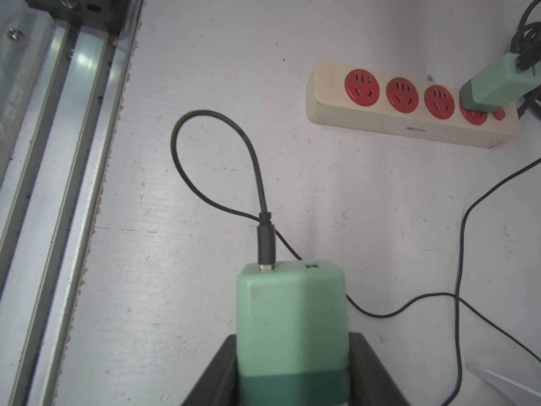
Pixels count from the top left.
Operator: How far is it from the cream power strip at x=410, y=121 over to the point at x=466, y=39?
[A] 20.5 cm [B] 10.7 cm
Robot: [A] 20.5 cm
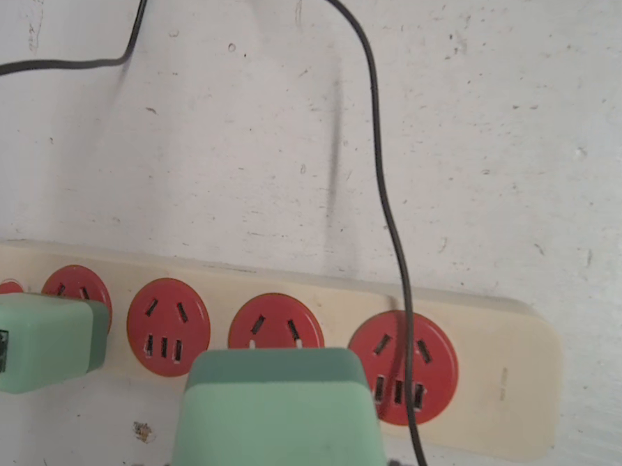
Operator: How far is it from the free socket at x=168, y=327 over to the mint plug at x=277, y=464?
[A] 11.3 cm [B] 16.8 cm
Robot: [A] 11.3 cm
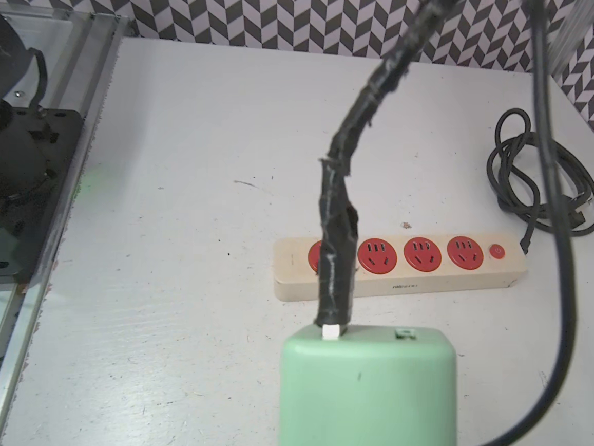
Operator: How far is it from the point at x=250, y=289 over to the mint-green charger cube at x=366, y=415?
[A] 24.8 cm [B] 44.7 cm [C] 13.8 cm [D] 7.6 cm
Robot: [A] 24.8 cm
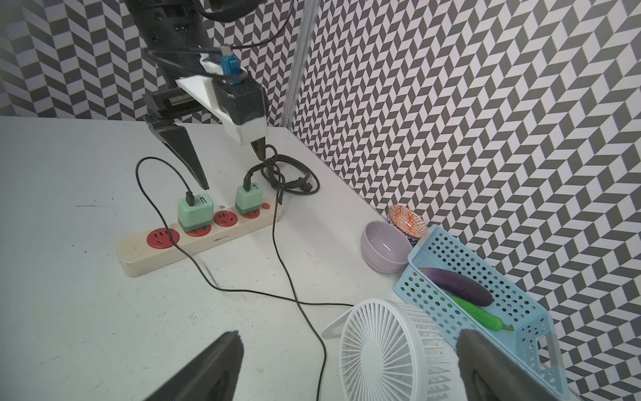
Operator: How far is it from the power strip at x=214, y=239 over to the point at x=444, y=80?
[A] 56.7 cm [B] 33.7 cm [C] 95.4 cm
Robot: [A] 56.7 cm
